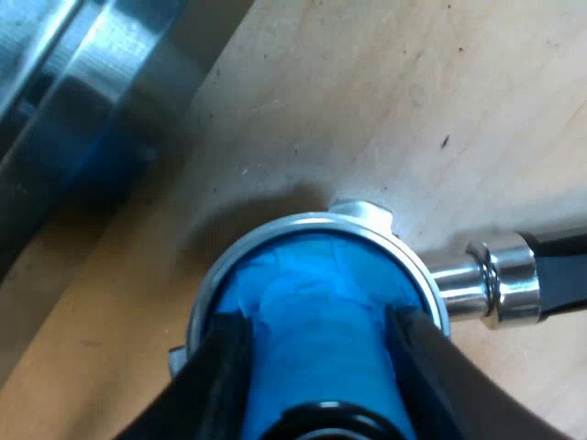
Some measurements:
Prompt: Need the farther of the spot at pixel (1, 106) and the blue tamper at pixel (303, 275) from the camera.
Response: blue tamper at pixel (303, 275)

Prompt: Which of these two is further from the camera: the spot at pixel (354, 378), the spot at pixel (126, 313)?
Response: spot at pixel (126, 313)

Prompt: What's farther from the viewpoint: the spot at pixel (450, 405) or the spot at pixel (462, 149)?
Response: spot at pixel (462, 149)

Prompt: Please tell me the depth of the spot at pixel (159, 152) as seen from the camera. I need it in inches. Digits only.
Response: 5.4

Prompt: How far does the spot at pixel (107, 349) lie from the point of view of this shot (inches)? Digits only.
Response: 5.6

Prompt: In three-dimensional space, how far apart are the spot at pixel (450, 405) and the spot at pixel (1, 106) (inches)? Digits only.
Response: 3.3

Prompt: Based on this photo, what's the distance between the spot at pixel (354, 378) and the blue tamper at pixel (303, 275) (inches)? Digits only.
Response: 1.3

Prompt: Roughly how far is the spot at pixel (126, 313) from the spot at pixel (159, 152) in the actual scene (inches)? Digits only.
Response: 1.6

